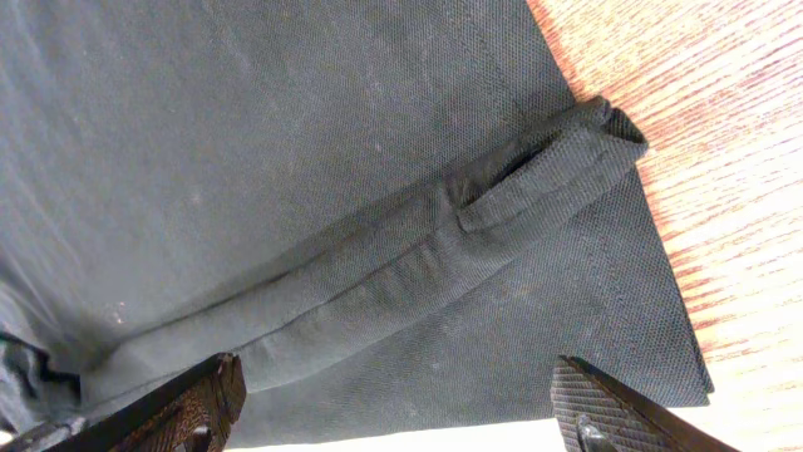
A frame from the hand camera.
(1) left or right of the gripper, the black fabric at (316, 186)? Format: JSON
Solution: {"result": "left"}
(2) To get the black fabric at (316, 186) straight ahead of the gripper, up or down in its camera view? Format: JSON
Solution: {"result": "up"}
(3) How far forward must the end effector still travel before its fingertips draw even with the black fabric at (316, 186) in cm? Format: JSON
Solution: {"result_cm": 8.5}
